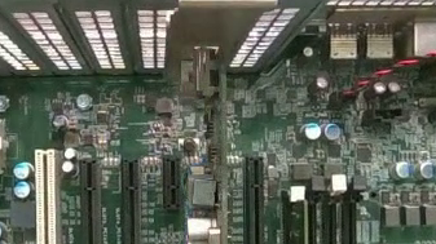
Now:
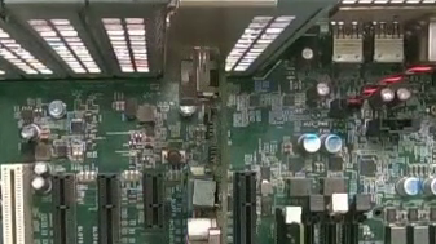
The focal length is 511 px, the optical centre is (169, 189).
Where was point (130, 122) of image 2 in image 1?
[149, 113]
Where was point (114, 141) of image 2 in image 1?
[135, 131]
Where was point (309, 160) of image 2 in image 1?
[311, 147]
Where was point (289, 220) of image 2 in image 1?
[294, 198]
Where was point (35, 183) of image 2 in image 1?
[65, 168]
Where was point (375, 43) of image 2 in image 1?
[368, 42]
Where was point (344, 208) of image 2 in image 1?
[343, 188]
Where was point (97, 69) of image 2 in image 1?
[123, 64]
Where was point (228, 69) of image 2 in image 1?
[236, 65]
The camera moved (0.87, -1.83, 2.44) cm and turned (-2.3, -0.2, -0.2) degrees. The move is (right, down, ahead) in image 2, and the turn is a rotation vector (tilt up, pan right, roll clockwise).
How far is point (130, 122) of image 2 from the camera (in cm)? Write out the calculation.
Same point in image 1: (149, 113)
Lens distortion: small
With the camera's turn undone = (149, 113) rotated by (2.3, 0.2, 0.2) degrees = (151, 92)
Disparity in y = 92 - 122 = -30 px
Pixels from centre = 92 - 189 = -97 px
Depth = (focal length * move down - pixels from centre * move ahead) / disparity = (511 * (-1.83) - (-97) * 2.44) / (-30) = (-935.13 - (-236.68)) / (-30) = -698.45 / (-30) = 23.3 cm
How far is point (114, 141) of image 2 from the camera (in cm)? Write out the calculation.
Same point in image 1: (135, 131)
Lens distortion: small
With the camera's turn undone = (135, 131) rotated by (2.3, 0.2, 0.2) degrees = (137, 110)
Disparity in y = 110 - 141 = -31 px
Pixels from centre = 110 - 189 = -79 px
Depth = (focal length * move down - pixels from centre * move ahead) / disparity = (511 * (-1.83) - (-79) * 2.44) / (-31) = (-935.13 - (-192.76)) / (-31) = -742.37 / (-31) = 23.9 cm
